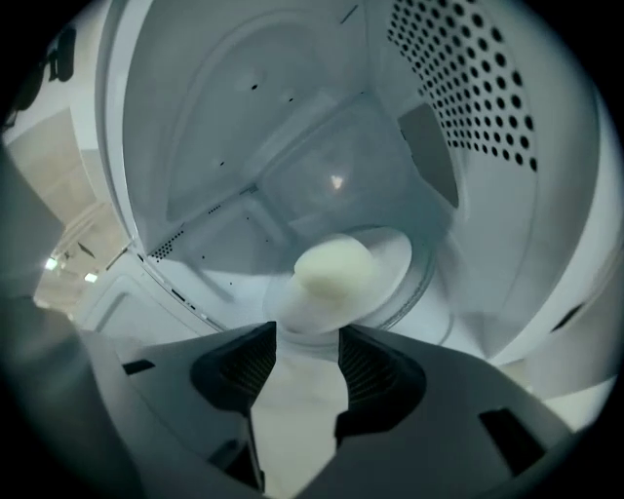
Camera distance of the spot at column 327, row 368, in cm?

14.5 cm

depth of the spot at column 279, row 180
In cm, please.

28.7 cm

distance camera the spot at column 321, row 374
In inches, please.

5.6 in

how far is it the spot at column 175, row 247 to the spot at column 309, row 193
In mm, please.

247 mm

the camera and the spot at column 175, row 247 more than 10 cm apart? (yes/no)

yes

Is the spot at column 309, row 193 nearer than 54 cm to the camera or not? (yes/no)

yes

